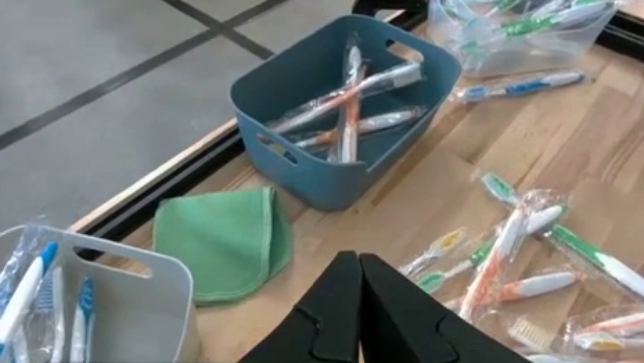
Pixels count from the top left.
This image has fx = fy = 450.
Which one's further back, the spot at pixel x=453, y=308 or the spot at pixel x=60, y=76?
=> The spot at pixel x=60, y=76
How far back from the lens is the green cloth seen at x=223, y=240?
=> 361 millimetres
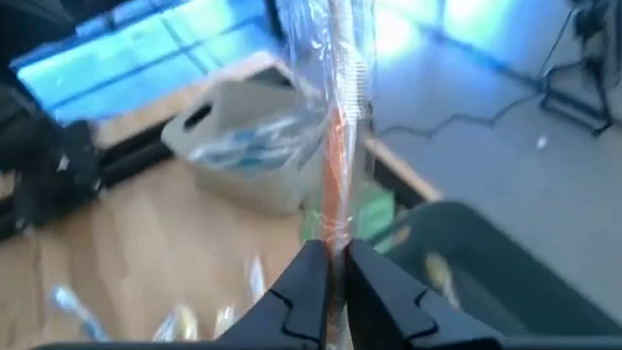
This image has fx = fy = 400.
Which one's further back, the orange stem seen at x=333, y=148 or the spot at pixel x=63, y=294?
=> The spot at pixel x=63, y=294
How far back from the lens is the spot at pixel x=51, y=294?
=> 456 millimetres
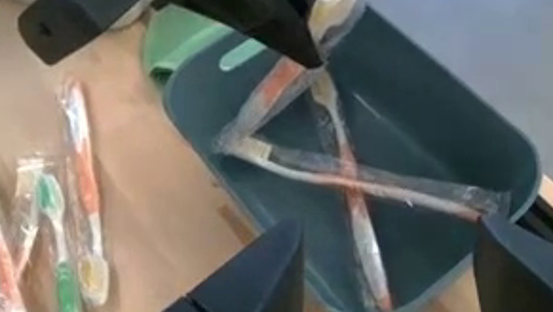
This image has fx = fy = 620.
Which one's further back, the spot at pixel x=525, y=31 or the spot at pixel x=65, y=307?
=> The spot at pixel x=525, y=31
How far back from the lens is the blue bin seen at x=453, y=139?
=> 377 millimetres
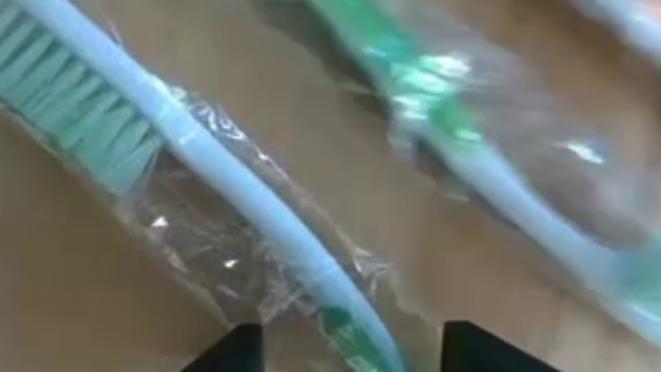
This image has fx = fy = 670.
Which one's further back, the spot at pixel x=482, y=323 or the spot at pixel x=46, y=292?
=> The spot at pixel x=482, y=323
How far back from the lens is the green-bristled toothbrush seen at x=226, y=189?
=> 102 millimetres
